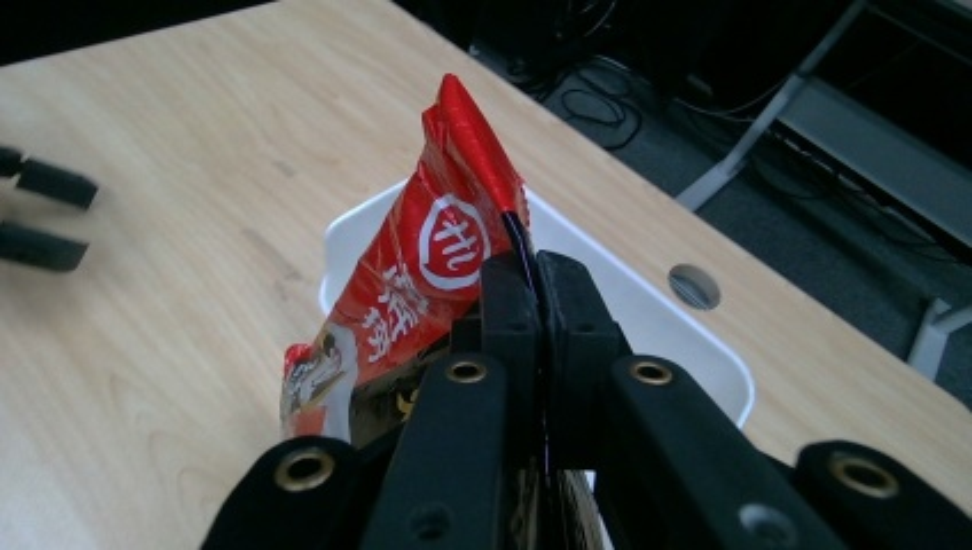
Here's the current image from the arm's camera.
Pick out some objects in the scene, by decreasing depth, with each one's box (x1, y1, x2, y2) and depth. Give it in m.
- black cable: [683, 110, 743, 154], 1.807 m
- black cable: [557, 60, 644, 151], 1.745 m
- black cable: [750, 149, 972, 268], 1.736 m
- black cable: [514, 71, 569, 103], 1.723 m
- white plastic bin: [319, 183, 754, 426], 0.304 m

